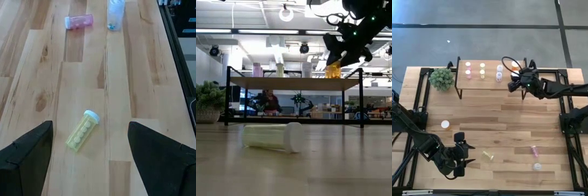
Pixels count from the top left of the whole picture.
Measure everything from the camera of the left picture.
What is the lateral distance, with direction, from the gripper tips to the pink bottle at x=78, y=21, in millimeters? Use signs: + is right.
-10
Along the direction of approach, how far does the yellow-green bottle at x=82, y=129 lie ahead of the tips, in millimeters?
153
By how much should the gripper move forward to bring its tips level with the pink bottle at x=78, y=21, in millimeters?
342
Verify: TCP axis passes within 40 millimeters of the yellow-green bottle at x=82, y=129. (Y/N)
N
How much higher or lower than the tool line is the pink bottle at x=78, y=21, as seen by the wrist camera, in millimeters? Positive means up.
86
